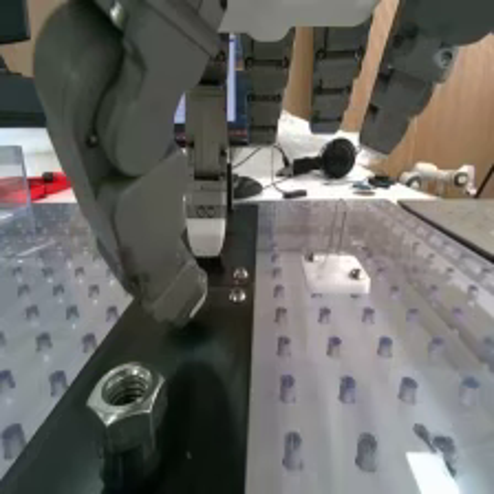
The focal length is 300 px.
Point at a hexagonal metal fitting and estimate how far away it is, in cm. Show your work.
Location: (131, 413)
Edges: (96, 412), (166, 403)
Size in pixels = sqrt((166 - 96)**2 + (412 - 403)**2) = 71 px
Physical size ~ 1.8 cm
Depth = focal length * physical size / size in pixels = 300 * 1.8 / 71 = 7.6 cm
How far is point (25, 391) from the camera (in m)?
0.123
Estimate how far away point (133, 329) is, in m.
0.145
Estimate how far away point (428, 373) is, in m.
0.128
